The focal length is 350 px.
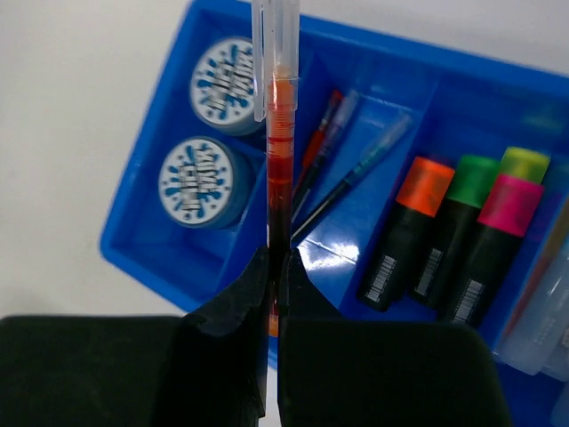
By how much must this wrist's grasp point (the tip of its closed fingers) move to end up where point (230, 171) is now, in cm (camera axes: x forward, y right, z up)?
(7.9, -3.4, 4.5)

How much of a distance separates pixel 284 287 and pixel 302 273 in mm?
14

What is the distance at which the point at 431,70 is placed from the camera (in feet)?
0.62

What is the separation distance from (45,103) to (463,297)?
18.65 inches

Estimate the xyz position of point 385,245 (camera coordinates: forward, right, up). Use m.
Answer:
(0.231, 0.062, -0.023)

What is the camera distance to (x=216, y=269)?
0.29 m

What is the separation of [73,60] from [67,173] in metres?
0.13

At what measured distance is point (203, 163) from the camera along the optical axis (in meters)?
0.24

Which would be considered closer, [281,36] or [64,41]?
[281,36]

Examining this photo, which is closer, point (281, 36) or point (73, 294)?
point (281, 36)

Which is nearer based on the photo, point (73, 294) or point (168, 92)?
point (168, 92)

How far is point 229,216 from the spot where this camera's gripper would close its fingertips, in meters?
0.10

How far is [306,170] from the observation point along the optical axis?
0.28 meters

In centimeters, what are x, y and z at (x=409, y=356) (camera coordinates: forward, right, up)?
(3.1, 1.1, -1.3)

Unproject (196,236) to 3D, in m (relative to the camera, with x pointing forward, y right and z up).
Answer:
(0.315, -0.087, -0.023)

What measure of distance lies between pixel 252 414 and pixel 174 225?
0.24m

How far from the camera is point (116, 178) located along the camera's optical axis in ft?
1.18

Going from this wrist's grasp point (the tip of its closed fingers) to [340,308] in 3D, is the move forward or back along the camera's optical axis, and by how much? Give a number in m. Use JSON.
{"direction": "forward", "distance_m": 0.071}

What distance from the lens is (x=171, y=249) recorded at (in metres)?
0.29

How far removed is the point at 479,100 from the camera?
198 mm

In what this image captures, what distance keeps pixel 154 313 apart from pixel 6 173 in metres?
0.27

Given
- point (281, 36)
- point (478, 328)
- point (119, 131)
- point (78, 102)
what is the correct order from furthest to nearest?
point (78, 102) > point (119, 131) > point (478, 328) > point (281, 36)

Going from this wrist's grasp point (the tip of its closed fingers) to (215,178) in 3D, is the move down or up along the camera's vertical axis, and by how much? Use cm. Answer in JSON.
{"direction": "up", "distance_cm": 4.1}

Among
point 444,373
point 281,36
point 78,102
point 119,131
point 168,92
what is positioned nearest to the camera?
point 444,373

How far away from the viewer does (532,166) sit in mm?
215

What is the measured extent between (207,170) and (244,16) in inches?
4.03

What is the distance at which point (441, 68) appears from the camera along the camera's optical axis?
18.3 cm
